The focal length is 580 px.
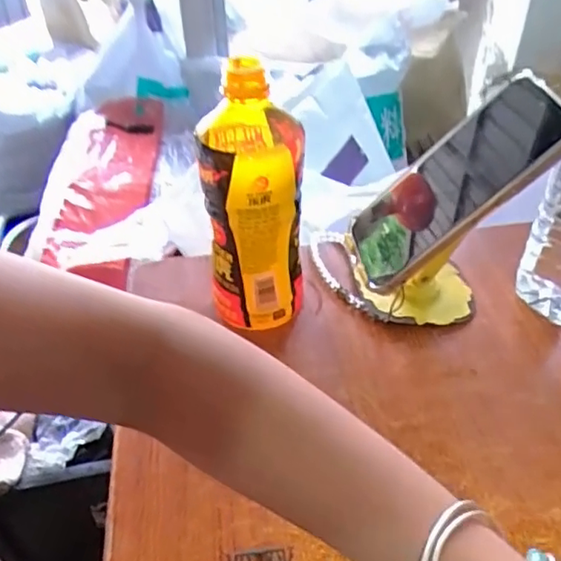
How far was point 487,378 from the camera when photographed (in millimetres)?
402

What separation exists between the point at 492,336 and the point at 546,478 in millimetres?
120

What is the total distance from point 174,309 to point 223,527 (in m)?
0.14

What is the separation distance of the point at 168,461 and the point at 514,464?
208 mm

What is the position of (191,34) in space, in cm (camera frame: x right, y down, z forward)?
(-16.3, -45.3, 107.3)

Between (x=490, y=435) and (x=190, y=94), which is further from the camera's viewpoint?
(x=190, y=94)

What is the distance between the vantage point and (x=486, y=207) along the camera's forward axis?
373 mm

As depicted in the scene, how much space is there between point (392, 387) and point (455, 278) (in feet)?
0.42

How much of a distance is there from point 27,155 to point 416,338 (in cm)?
100.9

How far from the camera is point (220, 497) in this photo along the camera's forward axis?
34.4 cm

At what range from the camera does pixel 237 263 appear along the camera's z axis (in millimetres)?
404

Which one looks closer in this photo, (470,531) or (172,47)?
(470,531)

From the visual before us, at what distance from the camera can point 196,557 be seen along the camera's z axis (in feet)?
1.04

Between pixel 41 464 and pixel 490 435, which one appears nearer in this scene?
pixel 490 435

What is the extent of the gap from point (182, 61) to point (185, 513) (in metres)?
0.94

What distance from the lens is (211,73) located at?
1.03 m

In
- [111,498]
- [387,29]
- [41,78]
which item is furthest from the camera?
[41,78]

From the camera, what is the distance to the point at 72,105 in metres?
1.18

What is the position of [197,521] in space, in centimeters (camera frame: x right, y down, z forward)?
(-4.7, 13.8, 33.4)

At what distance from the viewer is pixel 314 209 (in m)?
0.74

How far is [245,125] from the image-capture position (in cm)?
40.4

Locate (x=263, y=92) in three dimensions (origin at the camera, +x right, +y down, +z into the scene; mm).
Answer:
(-11, -114, 353)

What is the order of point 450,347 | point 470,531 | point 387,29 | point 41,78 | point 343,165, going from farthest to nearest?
point 41,78, point 387,29, point 343,165, point 450,347, point 470,531
